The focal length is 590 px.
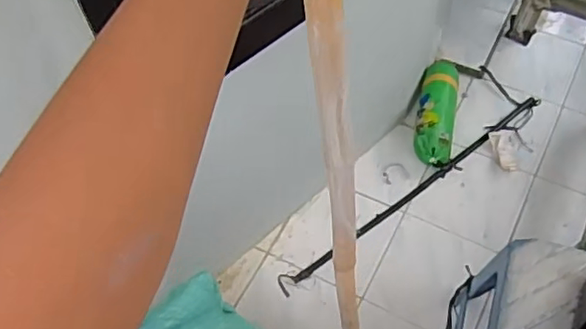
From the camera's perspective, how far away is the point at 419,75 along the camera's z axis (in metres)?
1.895

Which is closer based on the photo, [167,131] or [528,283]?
[167,131]

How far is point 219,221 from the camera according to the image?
1702mm

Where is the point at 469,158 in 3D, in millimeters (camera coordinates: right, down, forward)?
(545, -19, 1839)

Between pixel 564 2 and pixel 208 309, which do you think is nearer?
pixel 208 309

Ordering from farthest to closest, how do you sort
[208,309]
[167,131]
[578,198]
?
[578,198] > [208,309] > [167,131]

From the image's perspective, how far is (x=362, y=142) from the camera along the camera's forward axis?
1867 mm

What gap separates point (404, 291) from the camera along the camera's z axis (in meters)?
1.649

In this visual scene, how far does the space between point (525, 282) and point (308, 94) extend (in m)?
0.799

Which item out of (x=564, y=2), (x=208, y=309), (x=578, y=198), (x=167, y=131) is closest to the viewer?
(x=167, y=131)

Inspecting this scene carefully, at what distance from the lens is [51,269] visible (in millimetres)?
198

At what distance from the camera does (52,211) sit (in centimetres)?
19.8

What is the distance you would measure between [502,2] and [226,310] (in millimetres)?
1577

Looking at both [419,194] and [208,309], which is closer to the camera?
[208,309]

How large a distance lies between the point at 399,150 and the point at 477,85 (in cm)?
38.1

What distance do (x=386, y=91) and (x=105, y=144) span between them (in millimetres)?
1674

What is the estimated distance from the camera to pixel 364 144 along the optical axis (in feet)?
6.137

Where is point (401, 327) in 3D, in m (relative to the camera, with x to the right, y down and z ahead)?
(0.281, 0.420, 1.533)

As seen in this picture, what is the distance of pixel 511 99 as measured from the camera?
1.949 meters

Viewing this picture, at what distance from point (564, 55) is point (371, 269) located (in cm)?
104.4

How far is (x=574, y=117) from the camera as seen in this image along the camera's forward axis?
1920mm

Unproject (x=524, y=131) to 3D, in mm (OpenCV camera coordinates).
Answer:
(734, -104, 1884)

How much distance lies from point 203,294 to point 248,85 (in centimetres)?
71.3
